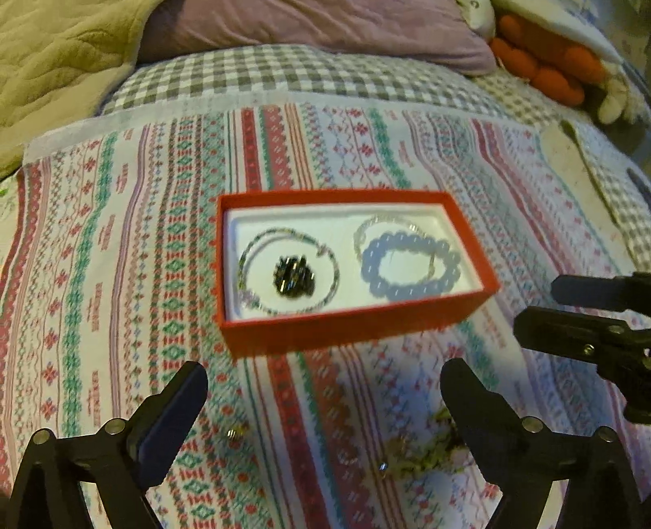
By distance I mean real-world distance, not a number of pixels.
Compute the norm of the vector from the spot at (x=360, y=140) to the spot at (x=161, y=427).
31.7 cm or so.
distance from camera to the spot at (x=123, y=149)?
Around 23.2 cm.
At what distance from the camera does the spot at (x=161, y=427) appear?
It's roughly 6.6 cm from the lens.
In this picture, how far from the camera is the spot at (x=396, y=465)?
15.1 cm, roughly.
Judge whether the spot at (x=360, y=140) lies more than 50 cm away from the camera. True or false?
False
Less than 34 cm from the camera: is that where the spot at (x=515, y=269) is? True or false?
True
